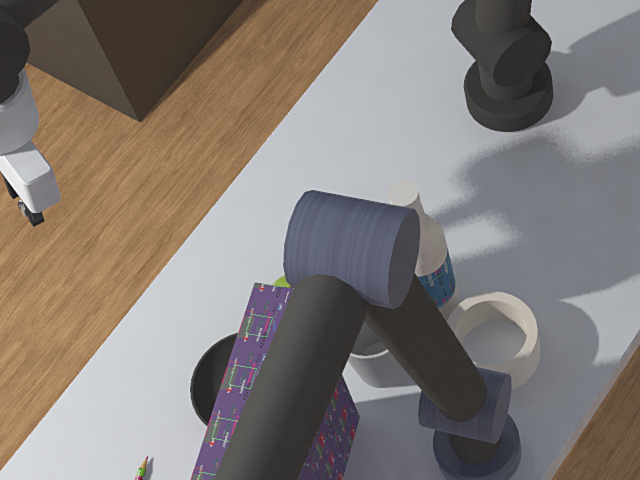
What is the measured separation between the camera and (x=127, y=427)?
1640mm

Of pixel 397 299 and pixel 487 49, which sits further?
pixel 487 49

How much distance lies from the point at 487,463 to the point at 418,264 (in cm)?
21.3

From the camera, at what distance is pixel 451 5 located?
1.853m

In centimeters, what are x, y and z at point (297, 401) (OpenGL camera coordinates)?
(-1.5, -10.6, -97.4)

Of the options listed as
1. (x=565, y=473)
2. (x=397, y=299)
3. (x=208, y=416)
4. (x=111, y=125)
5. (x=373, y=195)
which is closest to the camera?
(x=397, y=299)

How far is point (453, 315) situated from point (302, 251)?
625 millimetres

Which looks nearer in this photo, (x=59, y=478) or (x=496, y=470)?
(x=496, y=470)

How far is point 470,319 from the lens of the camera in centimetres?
160.1

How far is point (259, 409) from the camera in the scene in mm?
979

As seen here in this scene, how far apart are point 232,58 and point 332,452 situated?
4.329 ft

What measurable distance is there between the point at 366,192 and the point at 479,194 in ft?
0.435

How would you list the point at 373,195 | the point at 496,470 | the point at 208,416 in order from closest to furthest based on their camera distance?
the point at 496,470, the point at 208,416, the point at 373,195

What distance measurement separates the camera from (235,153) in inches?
101.87

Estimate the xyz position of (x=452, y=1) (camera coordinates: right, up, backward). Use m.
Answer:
(0.166, 0.298, -1.855)

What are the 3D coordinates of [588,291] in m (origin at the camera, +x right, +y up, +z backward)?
(0.292, -0.056, -1.617)

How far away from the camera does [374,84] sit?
71.39 inches

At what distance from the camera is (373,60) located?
183.2cm

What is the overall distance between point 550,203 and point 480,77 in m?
0.171

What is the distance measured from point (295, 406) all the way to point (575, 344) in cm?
67.9

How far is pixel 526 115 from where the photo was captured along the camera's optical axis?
1713mm

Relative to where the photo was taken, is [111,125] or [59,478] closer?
[59,478]

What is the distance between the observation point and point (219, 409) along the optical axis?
1.305m
